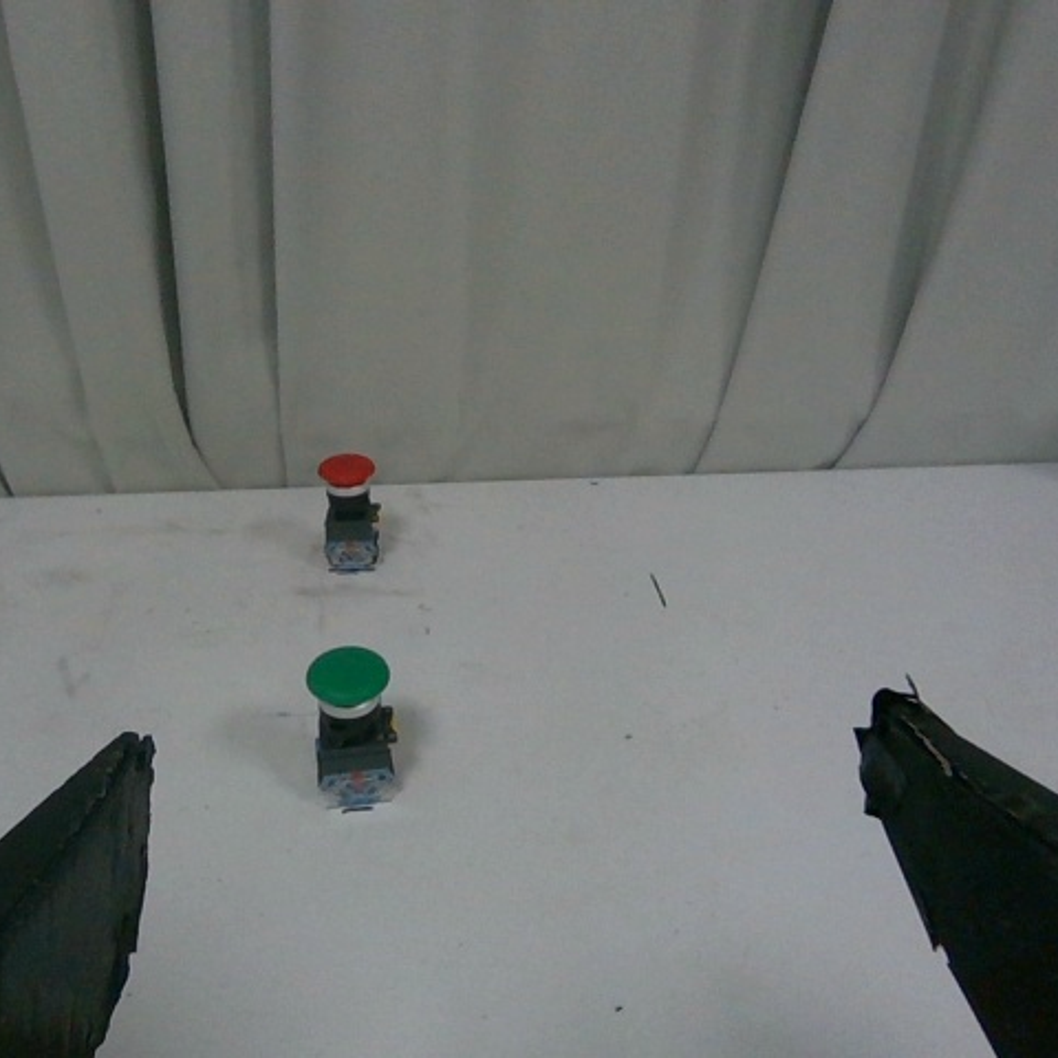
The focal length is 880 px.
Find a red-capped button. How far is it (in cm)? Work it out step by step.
Position in the image: (347, 472)
Endpoints: (318, 471), (373, 471)
Size in the image = 373 - 318 = 55 px
Actual size ≈ 3.7 cm
Depth = focal length × actual size / size in the image = 880 × 3.7 / 55 = 59.2 cm
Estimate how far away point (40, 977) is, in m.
0.075
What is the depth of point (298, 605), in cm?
58.7
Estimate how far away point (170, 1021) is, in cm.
34.6
